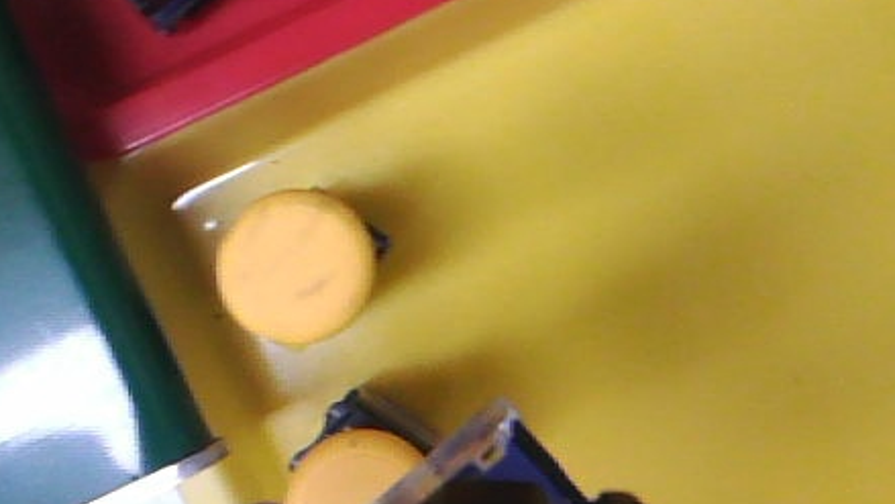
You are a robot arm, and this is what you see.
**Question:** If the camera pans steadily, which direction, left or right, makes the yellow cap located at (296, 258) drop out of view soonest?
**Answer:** Right.

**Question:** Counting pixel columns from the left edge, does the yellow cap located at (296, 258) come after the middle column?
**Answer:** No.

